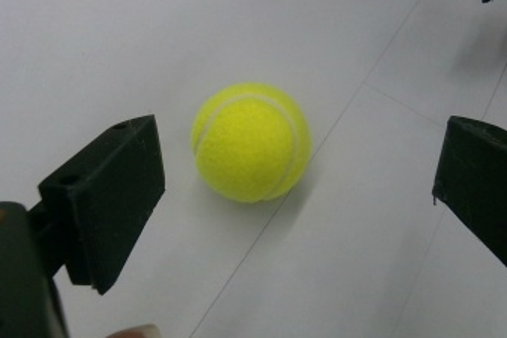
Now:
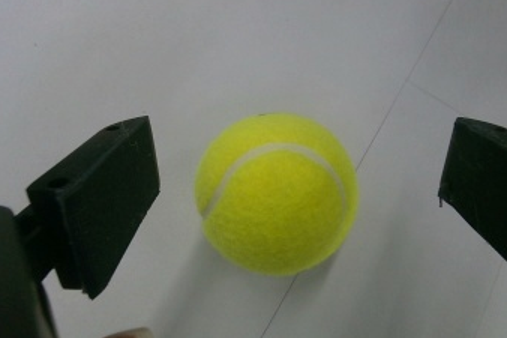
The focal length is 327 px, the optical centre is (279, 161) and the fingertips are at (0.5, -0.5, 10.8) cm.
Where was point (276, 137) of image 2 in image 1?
[254, 91]
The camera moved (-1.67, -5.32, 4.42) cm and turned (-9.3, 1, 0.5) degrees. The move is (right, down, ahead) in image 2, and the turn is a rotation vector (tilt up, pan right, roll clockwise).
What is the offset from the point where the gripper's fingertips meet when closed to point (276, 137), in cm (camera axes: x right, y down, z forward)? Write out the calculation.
Match in image 1: (254, 91)
Lens distortion: small
Without the rotation = (254, 91) rotated by (9.3, -1, -0.5) degrees = (246, 33)
Disparity in y = 33 - 137 = -104 px
Pixels from centre = 33 - 161 = -128 px
Depth = (focal length × move down - pixels from centre × move ahead) / disparity = (327 × (-5.32) - (-128) × 4.42) / (-104) = (-1739.64 - (-565.76)) / (-104) = -1173.88 / (-104) = 11.3 cm
Right of the camera = (x - centre x) × depth / focal length = (276 - 279) × 11.3 / 327 = -0.1 cm
Down from the camera = (y - centre y) × depth / focal length = (137 - 161) × 11.3 / 327 = -0.8 cm
From the fingertips = (right, down, depth) - fingertips = (-0.1, -0.8, 11.3) - (0.5, -0.5, 10.8) = (-0.6, -0.3, 0.5) cm
Between the fingers? maybe
